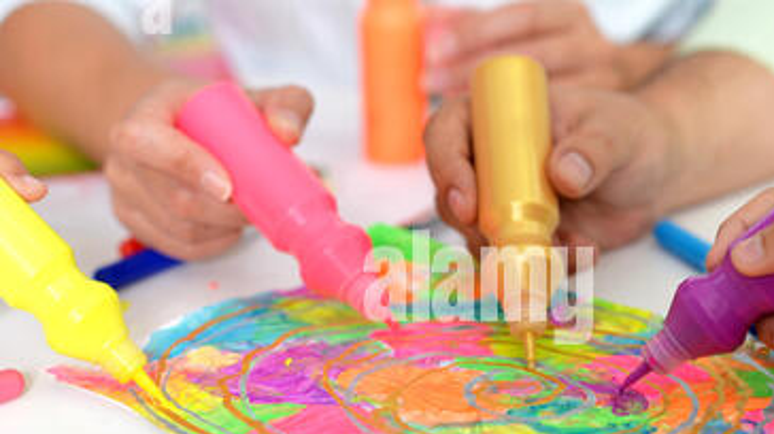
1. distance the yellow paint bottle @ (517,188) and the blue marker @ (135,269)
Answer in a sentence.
The estimated distance from the blue marker @ (135,269) to the yellow paint bottle @ (517,188) is 20.3cm.
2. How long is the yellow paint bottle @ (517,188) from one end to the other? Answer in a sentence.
The physical length of the yellow paint bottle @ (517,188) comes to roughly 14.2cm.
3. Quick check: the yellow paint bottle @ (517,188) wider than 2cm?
Yes
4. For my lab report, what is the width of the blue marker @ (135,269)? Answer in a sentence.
The real-world width of the blue marker @ (135,269) is close to 1.3cm.
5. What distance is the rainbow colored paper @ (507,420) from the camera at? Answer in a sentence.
Seen from the camera, the rainbow colored paper @ (507,420) lies at a depth of 68.8cm.
